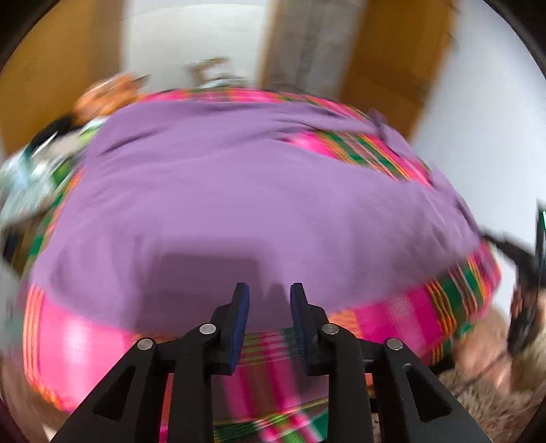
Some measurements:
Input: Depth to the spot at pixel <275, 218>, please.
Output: It's roughly 7.6 inches from the lens.
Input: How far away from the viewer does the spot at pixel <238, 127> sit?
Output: Somewhere near 11.5 inches.
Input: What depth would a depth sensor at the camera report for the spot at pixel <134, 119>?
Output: Looks like 9.5 inches.
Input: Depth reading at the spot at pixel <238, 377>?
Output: Approximately 4.4 inches.
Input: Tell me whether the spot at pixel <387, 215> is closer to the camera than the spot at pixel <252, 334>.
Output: no
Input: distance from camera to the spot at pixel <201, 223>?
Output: I'd estimate 7.0 inches.
